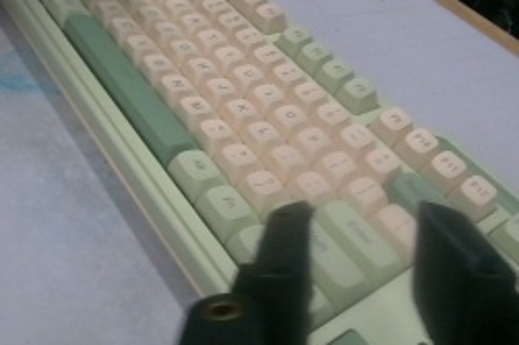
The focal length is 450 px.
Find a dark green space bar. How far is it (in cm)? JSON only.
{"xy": [162, 131], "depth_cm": 19.5}
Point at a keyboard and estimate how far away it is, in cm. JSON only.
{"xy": [238, 122], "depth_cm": 21.1}
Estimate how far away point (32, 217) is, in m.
0.182
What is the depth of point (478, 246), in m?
0.084
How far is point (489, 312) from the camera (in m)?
0.076
